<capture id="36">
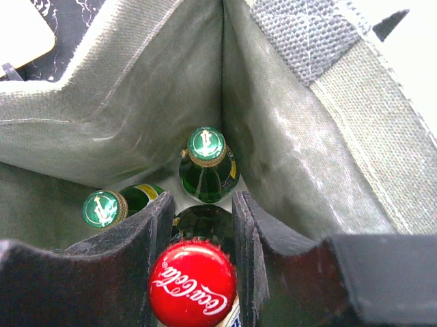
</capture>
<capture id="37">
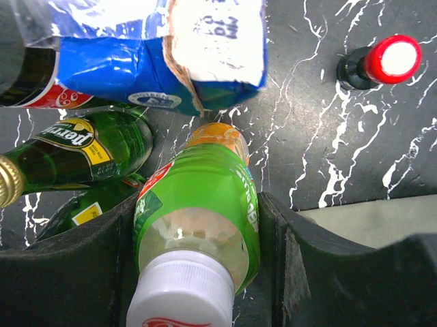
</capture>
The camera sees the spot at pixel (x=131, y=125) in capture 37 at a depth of 10 in.
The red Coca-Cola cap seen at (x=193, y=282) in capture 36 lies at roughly 3 in from the camera.
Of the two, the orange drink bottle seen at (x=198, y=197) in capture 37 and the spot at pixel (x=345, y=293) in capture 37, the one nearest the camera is the spot at pixel (x=345, y=293) in capture 37.
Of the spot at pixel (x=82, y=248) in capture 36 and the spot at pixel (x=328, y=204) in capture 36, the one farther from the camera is the spot at pixel (x=328, y=204) in capture 36.
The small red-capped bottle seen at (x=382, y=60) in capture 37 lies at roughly 8 in from the camera.
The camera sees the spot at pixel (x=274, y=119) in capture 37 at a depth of 11 in.
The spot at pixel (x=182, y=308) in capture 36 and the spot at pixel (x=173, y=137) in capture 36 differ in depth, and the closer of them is the spot at pixel (x=182, y=308) in capture 36.
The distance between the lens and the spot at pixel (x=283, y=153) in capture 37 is 12 in.
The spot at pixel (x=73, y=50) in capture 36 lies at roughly 16 in from the camera.
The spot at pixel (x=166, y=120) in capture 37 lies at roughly 12 in from the camera.
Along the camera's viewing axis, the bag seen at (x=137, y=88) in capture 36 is 5 in out.
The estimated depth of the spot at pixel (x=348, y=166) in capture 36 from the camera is 4 in.
